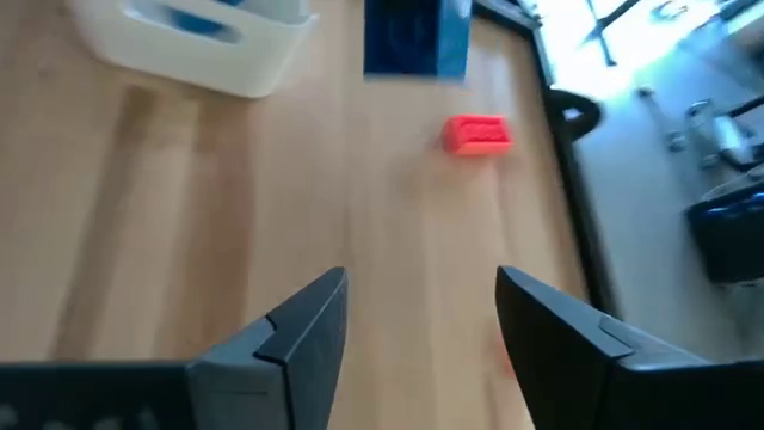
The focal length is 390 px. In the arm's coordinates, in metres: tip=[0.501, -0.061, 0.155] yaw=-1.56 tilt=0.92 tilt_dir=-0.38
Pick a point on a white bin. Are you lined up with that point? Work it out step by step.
White bin: at (232, 61)
Going straight down, the gripper lands at: (289, 352)
Offset right in the picture: about -0.069 m
Offset up in the picture: about 0.171 m
Picture right, in the arm's axes = (cos(yaw), sin(yaw)) = (cos(-1.56), sin(-1.56)) = (0.011, -1.000)
Picture up, in the arm's axes = (-sin(yaw), cos(yaw)) = (1.000, 0.011)
Move = offset right * picture right + offset up * picture up = -0.069 * (0.011, -1.000) + 0.171 * (1.000, 0.011) = (0.170, 0.071) m
Goal = tip + move = (0.501, -0.061) + (0.170, 0.071) = (0.671, 0.010) m
Length of the move = sqrt(0.170^2 + 0.071^2) = 0.184 m
Lined up (within 0.02 m)? 0.184 >= 0.02, so no
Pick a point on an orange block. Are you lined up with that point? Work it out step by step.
Orange block: at (475, 133)
Going straight down, the gripper lands at: (289, 352)
Offset right in the picture: about 0.144 m
Offset up in the picture: about 0.201 m
Picture right, in the arm's axes = (cos(yaw), sin(yaw)) = (cos(-1.56), sin(-1.56)) = (0.011, -1.000)
Picture up, in the arm's axes = (-sin(yaw), cos(yaw)) = (1.000, 0.011)
Move = offset right * picture right + offset up * picture up = 0.144 * (0.011, -1.000) + 0.201 * (1.000, 0.011) = (0.203, -0.142) m
Goal = tip + move = (0.501, -0.061) + (0.203, -0.142) = (0.704, -0.203) m
Length of the move = sqrt(0.203^2 + (-0.142)^2) = 0.248 m
Lined up (within 0.02 m)? 0.248 >= 0.02, so no
